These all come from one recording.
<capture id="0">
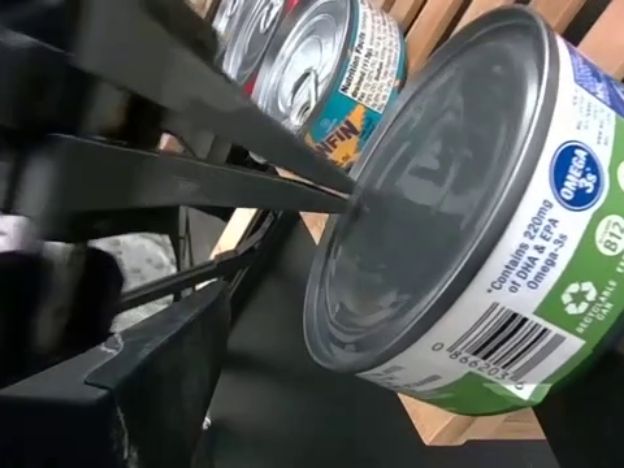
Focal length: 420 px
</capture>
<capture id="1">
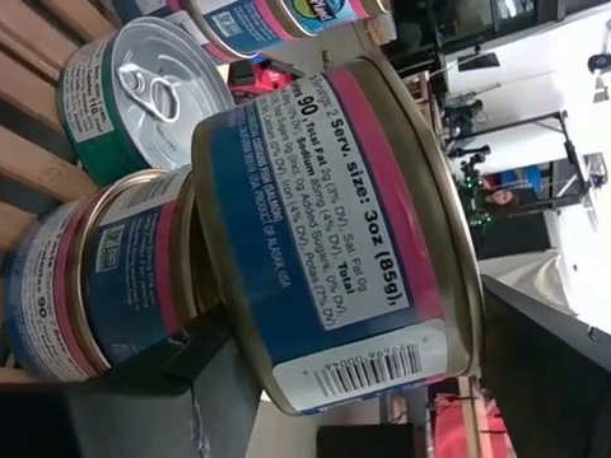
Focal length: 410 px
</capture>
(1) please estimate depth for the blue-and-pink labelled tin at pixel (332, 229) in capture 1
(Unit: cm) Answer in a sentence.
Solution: In camera coordinates, the blue-and-pink labelled tin at pixel (332, 229) in capture 1 has a depth of 8 centimetres.
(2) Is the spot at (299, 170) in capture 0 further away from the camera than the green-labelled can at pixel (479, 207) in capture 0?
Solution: yes
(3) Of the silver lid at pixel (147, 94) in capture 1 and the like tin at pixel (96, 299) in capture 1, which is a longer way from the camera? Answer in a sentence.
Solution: Between the silver lid at pixel (147, 94) in capture 1 and the like tin at pixel (96, 299) in capture 1, the more distant from the lens is the silver lid.
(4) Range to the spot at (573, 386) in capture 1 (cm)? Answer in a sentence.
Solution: Along the camera's viewing axis, the spot at (573, 386) in capture 1 is 6 centimetres out.
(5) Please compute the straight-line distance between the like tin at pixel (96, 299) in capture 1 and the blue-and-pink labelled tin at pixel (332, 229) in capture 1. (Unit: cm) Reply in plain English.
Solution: Straight-line distance, the like tin at pixel (96, 299) in capture 1 to the blue-and-pink labelled tin at pixel (332, 229) in capture 1: 8 centimetres.
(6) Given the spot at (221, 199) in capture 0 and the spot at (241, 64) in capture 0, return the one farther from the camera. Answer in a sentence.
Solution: Checking the spot at (221, 199) in capture 0 against the spot at (241, 64) in capture 0, the farther from the camera turns out to be the spot at (241, 64) in capture 0.
